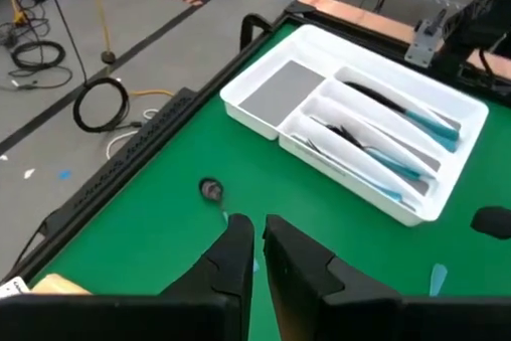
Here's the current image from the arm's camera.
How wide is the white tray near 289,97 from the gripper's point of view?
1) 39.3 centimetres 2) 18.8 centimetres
1
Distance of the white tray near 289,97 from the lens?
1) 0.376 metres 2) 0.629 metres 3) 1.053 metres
2
